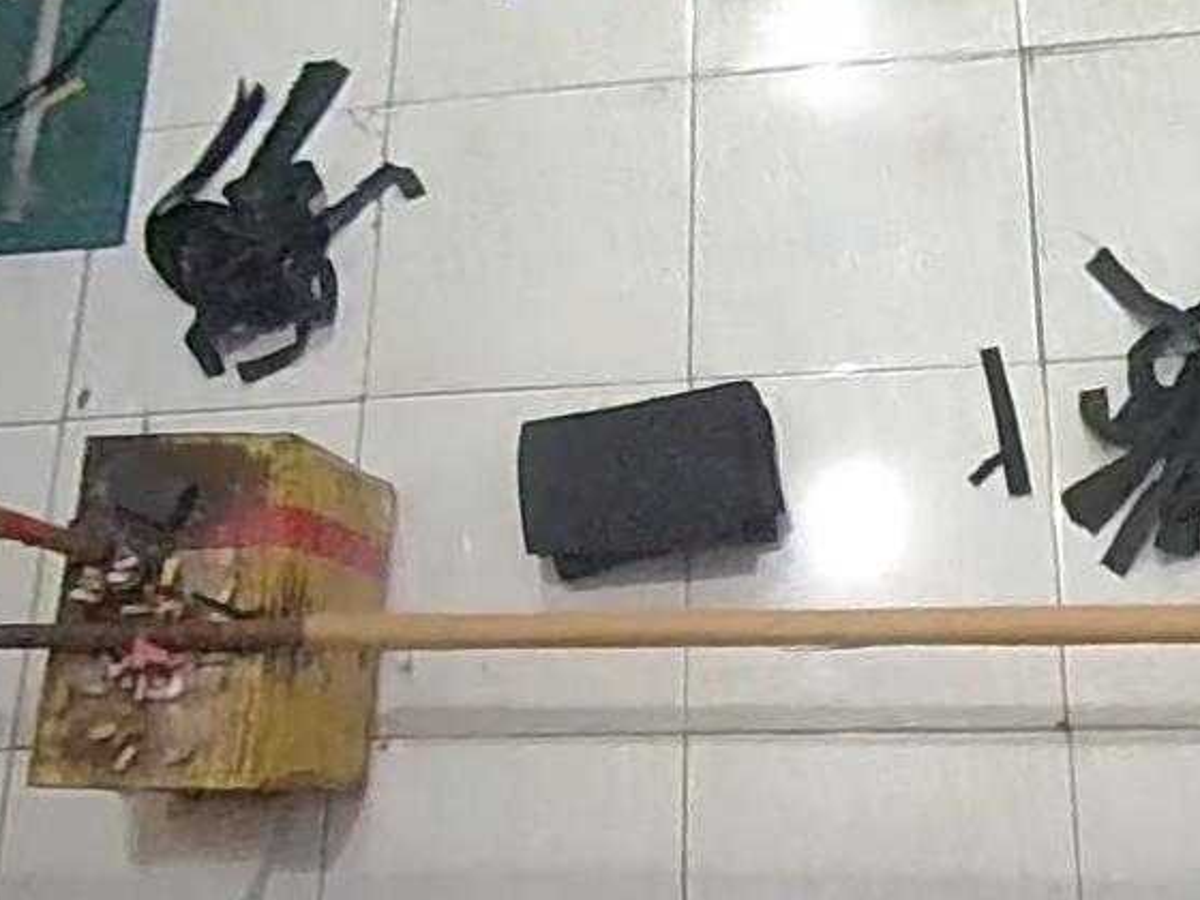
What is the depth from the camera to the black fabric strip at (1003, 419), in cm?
133.1
